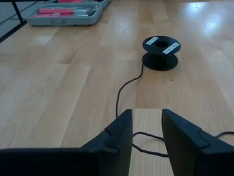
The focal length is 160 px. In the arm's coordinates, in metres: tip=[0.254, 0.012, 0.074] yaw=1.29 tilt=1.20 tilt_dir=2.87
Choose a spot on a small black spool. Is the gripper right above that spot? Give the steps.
Small black spool: pixel (162, 52)
Spot straight below the gripper: (143, 168)
Offset right in the picture ≈ 0.039 m
Offset up in the picture ≈ 0.169 m
Picture right, in the arm's axes = (cos(yaw), sin(yaw)) = (cos(1.29), sin(1.29)) = (0.277, 0.961)
Picture up, in the arm's axes = (-sin(yaw), cos(yaw)) = (-0.961, 0.277)
Move = offset right × picture right + offset up × picture up = 0.039 × (0.277, 0.961) + 0.169 × (-0.961, 0.277) = (-0.152, 0.084) m
Goal = tip + move = (0.254, 0.012) + (-0.152, 0.084) = (0.102, 0.096) m
Length of the move = √((-0.152)² + 0.084²) = 0.174 m
Lined up (within 0.02 m)? 0.174 ≥ 0.02, so no
